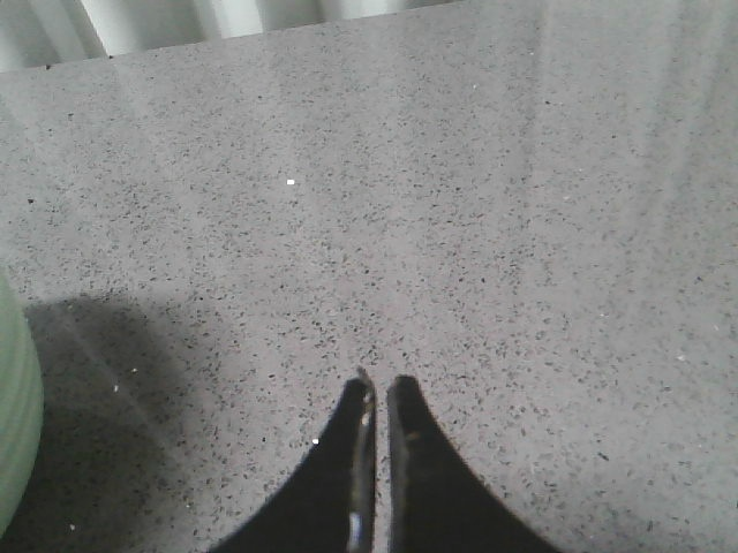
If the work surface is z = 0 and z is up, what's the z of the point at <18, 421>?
0.058 metres.
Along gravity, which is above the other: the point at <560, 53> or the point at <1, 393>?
The point at <1, 393>.
